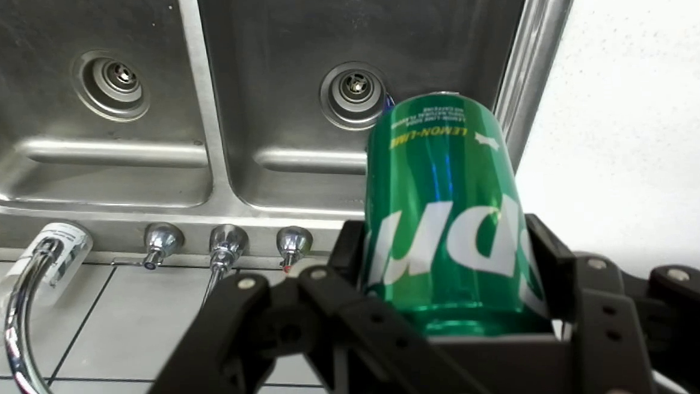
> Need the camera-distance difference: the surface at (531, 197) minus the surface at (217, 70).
~96 mm.
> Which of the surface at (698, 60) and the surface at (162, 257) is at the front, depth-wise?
The surface at (698, 60).
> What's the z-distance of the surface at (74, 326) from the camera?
~652 mm.
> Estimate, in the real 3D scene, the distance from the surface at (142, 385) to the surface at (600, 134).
~690 mm.
